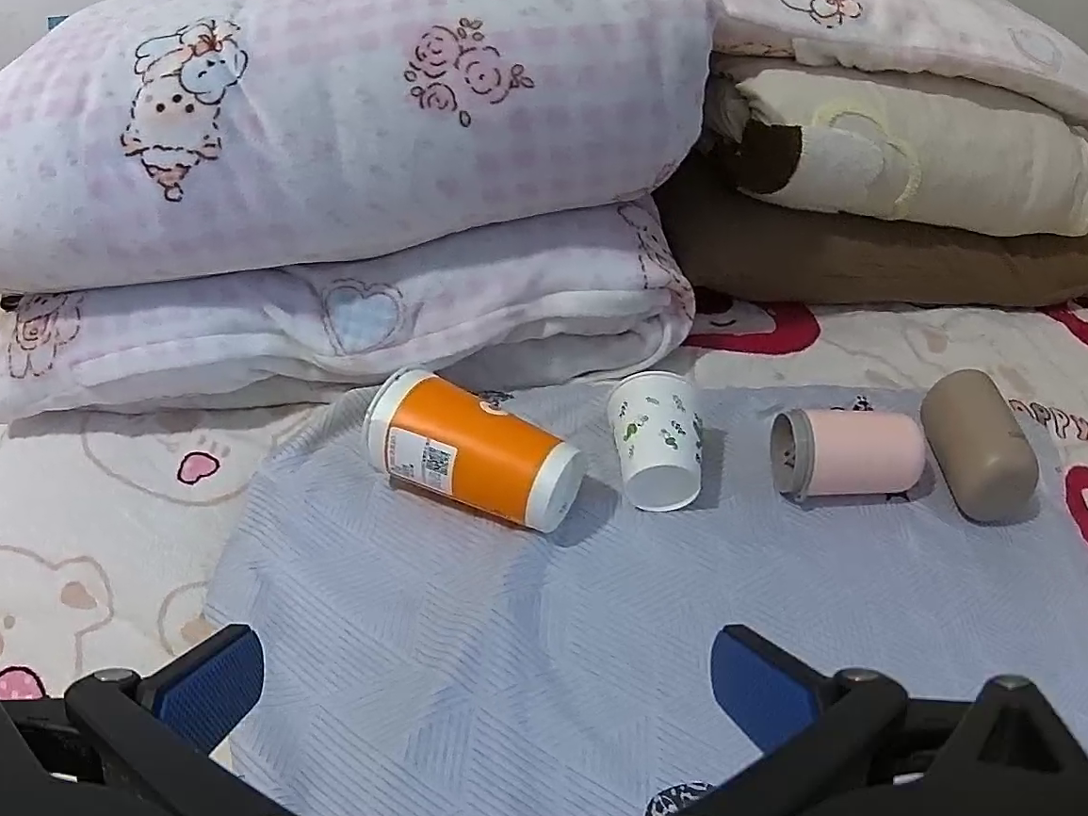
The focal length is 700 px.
Query: From the camera's view, which of the two is not the leftmost: the brown cylinder at 991,470 or the orange paper cup?
Result: the brown cylinder
Query: To increase the gap between the brown cylinder at 991,470 and the orange paper cup by moving only the brown cylinder at 991,470, do I sweep it right or left in the image?
Result: right
